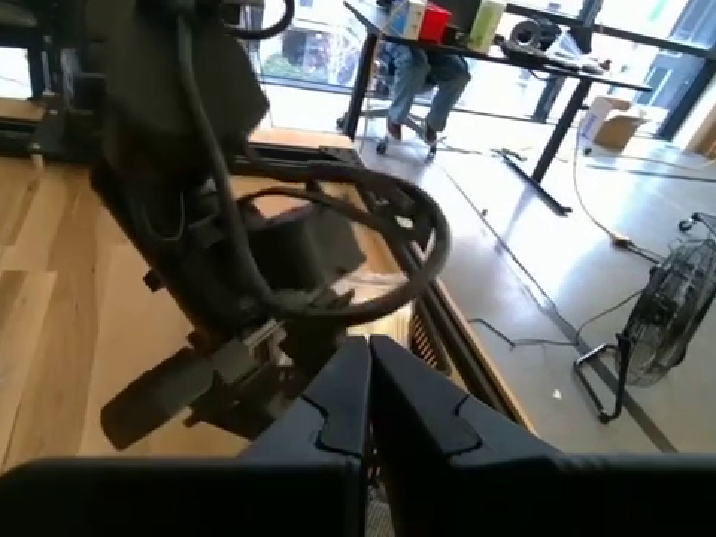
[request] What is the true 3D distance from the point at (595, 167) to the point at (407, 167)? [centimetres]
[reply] 181.0 cm
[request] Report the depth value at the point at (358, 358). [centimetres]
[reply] 9.1 cm
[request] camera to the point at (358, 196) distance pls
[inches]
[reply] 27.9 in
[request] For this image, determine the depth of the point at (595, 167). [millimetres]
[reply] 3939 mm
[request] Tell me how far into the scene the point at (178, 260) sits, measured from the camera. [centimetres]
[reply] 23.7 cm
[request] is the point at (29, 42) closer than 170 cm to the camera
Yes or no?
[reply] yes
